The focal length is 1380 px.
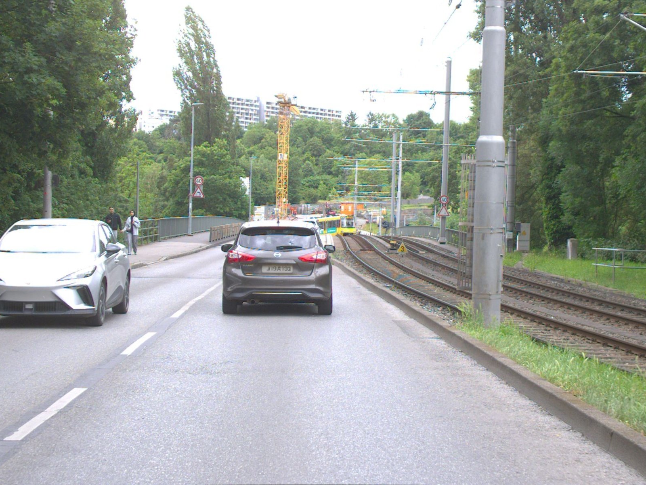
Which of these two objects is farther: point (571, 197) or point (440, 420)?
point (571, 197)

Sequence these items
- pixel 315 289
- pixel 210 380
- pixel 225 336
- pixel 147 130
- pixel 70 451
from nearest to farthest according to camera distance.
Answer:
pixel 70 451
pixel 210 380
pixel 225 336
pixel 315 289
pixel 147 130

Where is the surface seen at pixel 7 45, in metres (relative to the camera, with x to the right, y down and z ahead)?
(-7.25, -4.48, 31.64)

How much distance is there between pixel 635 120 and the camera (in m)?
55.6

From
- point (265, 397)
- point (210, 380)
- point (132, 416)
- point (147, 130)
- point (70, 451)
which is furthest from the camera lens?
point (147, 130)

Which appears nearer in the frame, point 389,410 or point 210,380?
point 389,410

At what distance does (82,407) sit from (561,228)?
55341 millimetres

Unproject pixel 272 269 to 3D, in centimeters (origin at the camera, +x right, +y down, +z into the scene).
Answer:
(-78, 41, 2117)

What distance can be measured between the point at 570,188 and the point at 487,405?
177 ft

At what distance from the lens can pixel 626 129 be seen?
5512cm

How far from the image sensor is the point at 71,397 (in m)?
11.6

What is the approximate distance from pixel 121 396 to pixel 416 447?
3383 mm

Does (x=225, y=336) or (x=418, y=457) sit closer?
(x=418, y=457)

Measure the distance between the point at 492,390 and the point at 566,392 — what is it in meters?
1.22

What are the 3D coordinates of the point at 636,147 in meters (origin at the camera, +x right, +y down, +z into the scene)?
(13.08, -3.93, 57.96)

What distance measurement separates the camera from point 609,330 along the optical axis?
85.1ft

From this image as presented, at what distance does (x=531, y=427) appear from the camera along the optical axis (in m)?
10.3

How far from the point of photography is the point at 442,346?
1665 cm

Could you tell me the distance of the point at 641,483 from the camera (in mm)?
8139

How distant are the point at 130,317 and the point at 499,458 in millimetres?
12303

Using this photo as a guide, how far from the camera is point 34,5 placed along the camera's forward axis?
32027 mm

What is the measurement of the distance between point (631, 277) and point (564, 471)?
33.3 m

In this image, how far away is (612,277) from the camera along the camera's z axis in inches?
1670
